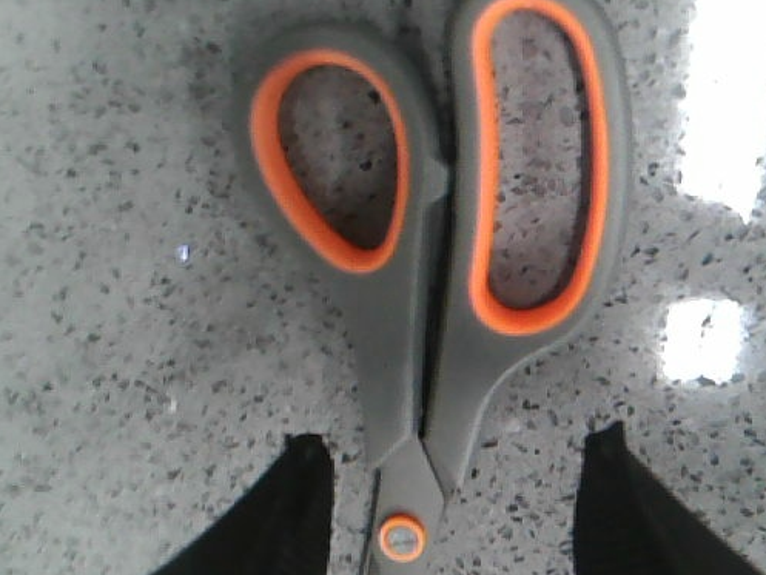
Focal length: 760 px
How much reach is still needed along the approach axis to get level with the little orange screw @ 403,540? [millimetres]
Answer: 43 mm.
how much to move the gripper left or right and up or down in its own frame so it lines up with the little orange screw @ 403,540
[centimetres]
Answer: Left by 1.1 cm, down by 4.4 cm.
